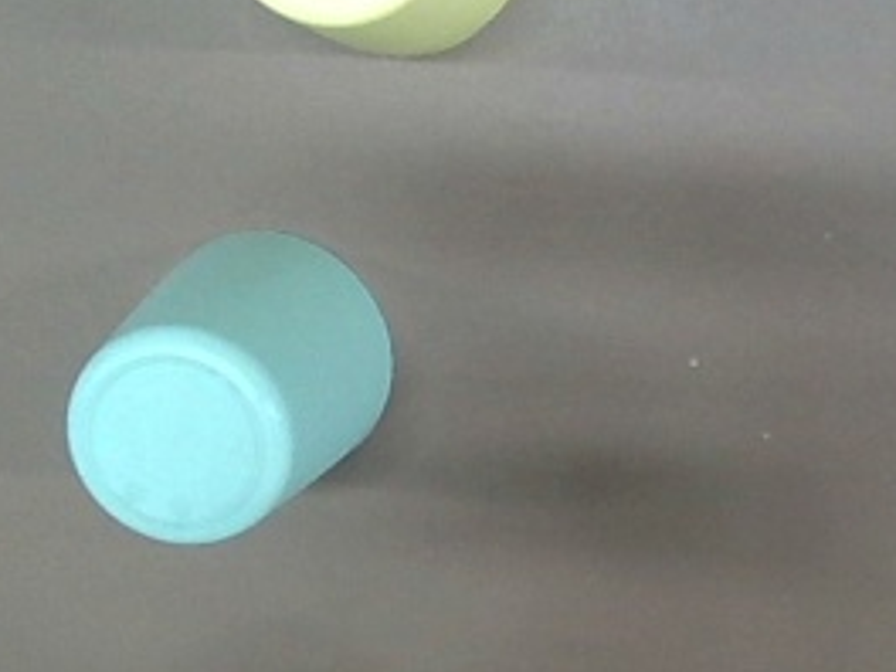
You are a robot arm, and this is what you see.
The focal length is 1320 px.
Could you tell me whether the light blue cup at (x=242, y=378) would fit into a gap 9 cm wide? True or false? True
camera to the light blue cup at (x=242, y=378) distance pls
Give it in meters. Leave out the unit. 0.314
